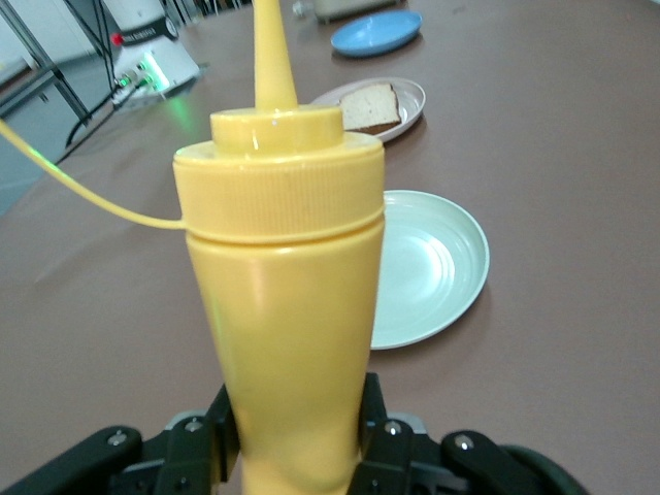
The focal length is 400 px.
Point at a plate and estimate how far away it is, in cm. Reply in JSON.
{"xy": [436, 255], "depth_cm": 39.0}
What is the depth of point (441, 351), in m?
0.33
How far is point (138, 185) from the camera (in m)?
0.67
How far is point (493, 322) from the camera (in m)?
0.33
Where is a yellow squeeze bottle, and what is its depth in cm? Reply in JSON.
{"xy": [281, 195], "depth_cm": 8.0}
